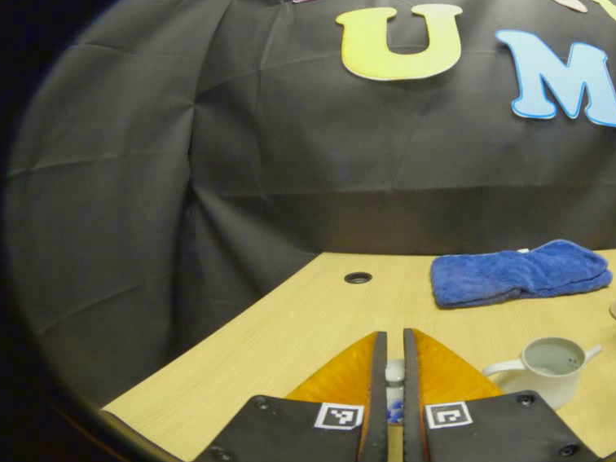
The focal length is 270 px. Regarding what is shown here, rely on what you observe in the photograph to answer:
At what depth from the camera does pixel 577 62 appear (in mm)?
251

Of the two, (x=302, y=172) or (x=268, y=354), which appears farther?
(x=302, y=172)

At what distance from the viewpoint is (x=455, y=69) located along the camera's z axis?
449 mm

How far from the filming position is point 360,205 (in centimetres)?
63.7

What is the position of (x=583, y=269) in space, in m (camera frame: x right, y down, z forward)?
(0.477, 0.092, 0.266)

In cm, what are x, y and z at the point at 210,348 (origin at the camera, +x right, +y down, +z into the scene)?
(-15.2, 18.2, 32.0)

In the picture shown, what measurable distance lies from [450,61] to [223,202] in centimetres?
76.6

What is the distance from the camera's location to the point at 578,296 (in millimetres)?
253

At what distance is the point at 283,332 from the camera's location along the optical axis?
1.186 feet

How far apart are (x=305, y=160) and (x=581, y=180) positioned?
734 mm

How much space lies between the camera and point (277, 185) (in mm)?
699

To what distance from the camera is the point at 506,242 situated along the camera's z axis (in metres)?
0.512

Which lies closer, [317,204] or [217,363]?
[217,363]

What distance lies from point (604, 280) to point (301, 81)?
2.856 ft

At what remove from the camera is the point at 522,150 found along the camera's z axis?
0.431 metres

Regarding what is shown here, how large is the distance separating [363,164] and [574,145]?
56.5cm
